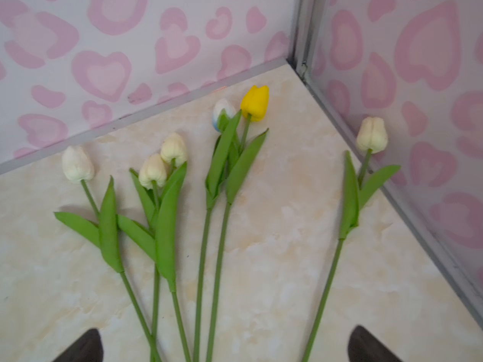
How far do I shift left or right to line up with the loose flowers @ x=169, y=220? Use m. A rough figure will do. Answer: Left: 0.06 m
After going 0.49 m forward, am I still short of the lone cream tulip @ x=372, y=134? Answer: Nope
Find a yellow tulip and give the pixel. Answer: x=255, y=102
